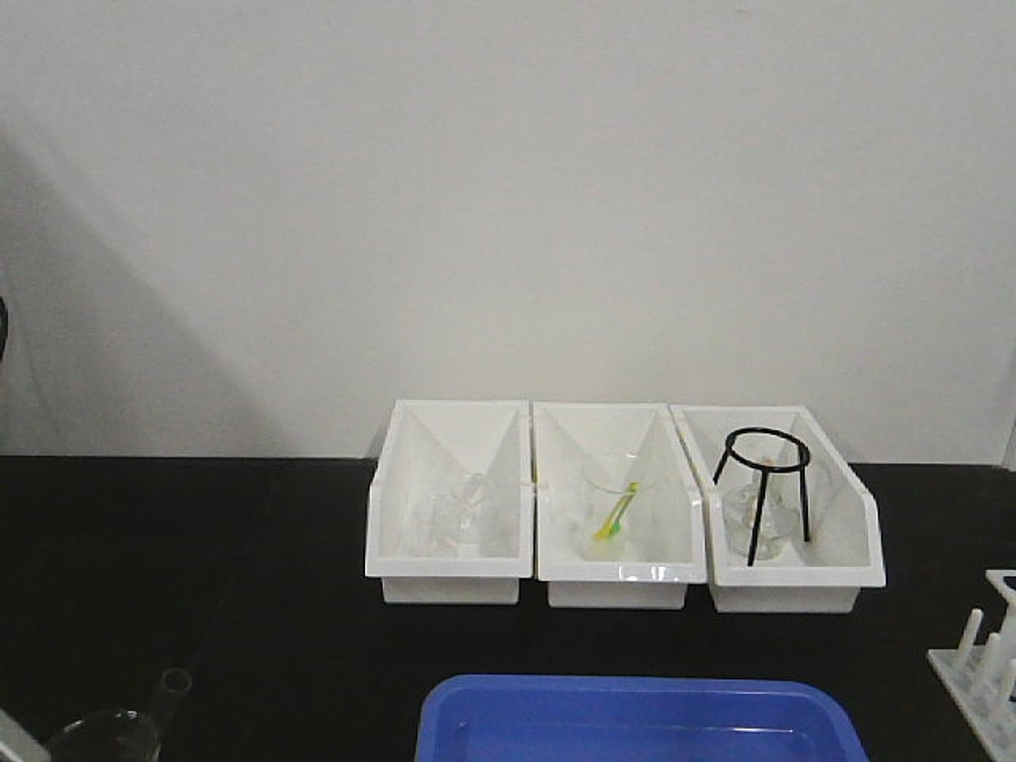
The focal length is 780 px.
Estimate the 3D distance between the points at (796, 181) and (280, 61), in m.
0.569
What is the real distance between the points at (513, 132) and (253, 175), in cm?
29.0
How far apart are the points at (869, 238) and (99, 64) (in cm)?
85.4
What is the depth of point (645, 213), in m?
0.870
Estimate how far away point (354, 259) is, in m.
0.892
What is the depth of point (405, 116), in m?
0.833
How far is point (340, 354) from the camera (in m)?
0.942
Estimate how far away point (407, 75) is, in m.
0.815
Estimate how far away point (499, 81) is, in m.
0.816
